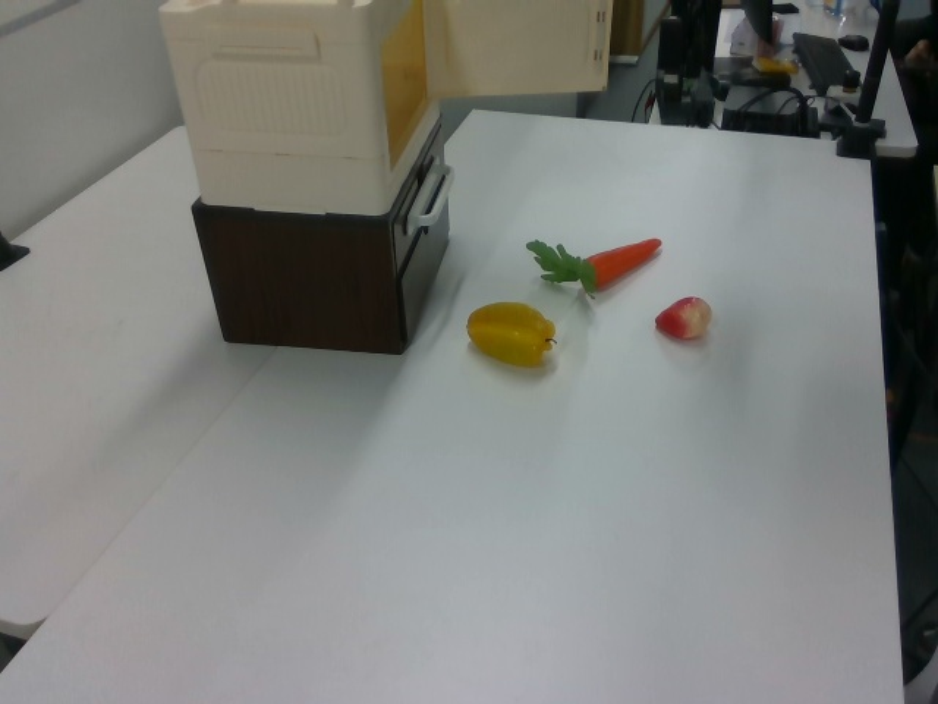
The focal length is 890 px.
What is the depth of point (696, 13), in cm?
109.1
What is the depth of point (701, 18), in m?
1.090
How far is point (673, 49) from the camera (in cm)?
104.6
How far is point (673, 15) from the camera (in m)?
1.058
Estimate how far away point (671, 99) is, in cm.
109.7
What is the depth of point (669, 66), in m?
1.058
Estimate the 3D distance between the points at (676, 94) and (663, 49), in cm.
6.4
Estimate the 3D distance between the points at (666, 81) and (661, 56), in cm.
3.9
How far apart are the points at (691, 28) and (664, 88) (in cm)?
7.4
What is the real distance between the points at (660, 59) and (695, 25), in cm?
6.3
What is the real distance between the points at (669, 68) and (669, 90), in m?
0.037
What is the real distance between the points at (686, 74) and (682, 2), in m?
0.138
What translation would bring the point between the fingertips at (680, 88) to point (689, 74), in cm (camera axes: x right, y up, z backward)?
1.8, 2.8, -2.9
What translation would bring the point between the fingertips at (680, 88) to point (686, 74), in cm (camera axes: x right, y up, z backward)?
1.5, 2.8, -3.1
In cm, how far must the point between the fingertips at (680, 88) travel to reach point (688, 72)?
4.4
